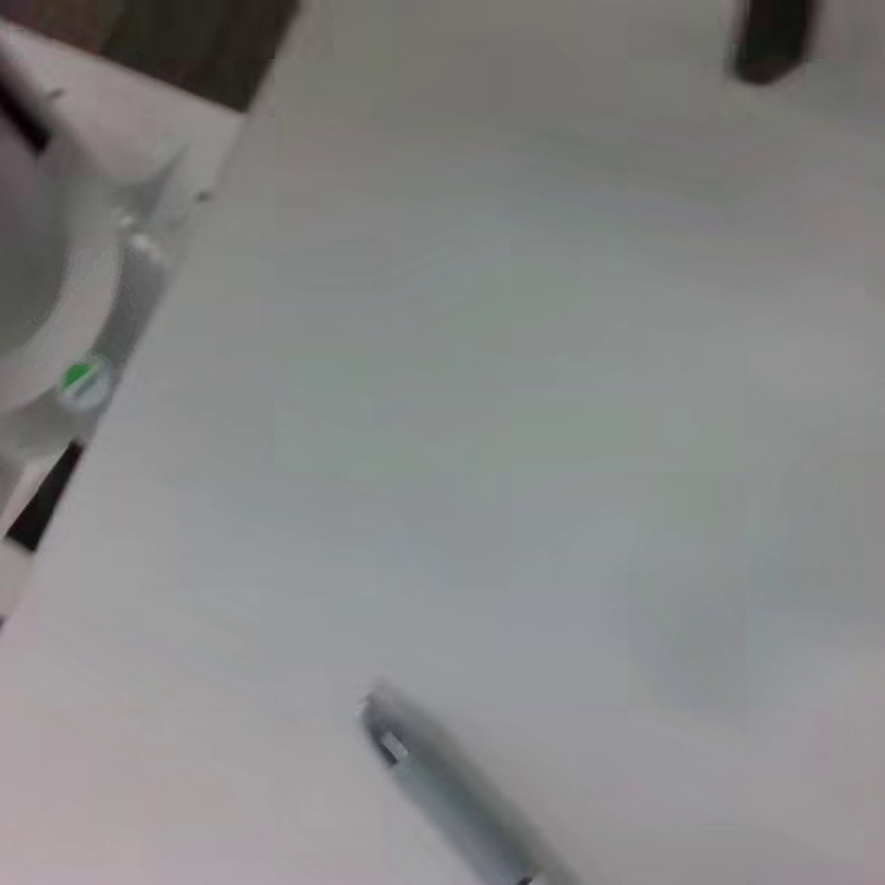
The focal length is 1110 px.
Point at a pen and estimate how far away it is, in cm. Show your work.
Position in the image: (496, 856)
Endpoints: (428, 815), (464, 784)
Apparent size = sqrt((464 - 428)^2 + (815 - 784)^2) = 48 px
Real size ≈ 1.1 cm
Depth = focal length * real size / apparent size = 1110 * 1.1 / 48 = 25.4 cm
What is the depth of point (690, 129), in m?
0.298
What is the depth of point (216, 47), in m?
1.193
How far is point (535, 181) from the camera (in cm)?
29.5
